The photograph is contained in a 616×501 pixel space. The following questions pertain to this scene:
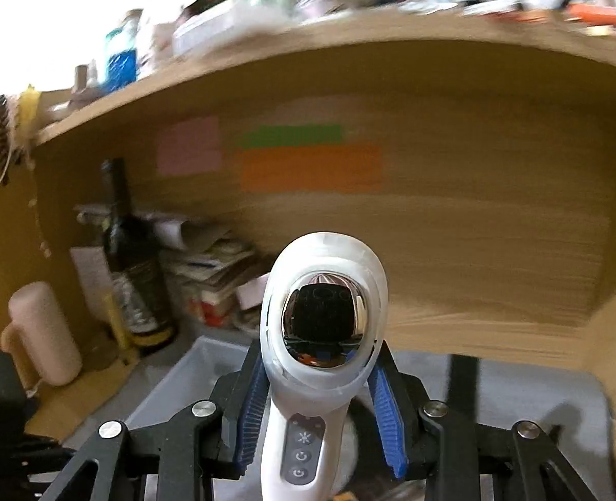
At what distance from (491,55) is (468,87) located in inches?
5.84

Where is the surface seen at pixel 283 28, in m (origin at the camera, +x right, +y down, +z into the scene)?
(-0.015, -0.132, 0.154)

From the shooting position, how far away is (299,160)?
16.33 inches

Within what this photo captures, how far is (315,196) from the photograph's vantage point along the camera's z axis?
0.43 m

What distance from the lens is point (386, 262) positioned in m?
0.42

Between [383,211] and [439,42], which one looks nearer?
[439,42]

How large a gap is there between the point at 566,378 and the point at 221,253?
1.607 ft

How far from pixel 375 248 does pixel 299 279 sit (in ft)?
1.08

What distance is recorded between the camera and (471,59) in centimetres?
16.0

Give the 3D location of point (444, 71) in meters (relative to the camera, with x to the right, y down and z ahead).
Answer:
(0.108, -0.147, 0.208)

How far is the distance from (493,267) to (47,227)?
65.8 centimetres

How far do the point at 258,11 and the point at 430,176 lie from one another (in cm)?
28.3

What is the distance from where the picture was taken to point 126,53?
24.7 cm

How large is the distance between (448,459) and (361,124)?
37.3 centimetres

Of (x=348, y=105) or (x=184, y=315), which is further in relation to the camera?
(x=184, y=315)

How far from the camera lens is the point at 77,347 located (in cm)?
38.7

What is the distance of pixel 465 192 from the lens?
34.7 centimetres

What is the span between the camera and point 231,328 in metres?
0.42

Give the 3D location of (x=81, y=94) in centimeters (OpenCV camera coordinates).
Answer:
(-27.0, -19.1, 27.0)

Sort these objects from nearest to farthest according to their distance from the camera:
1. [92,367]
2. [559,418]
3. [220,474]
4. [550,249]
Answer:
1. [220,474]
2. [559,418]
3. [550,249]
4. [92,367]

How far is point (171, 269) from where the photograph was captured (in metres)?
0.40

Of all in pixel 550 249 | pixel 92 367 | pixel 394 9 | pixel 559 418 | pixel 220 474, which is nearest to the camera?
pixel 220 474
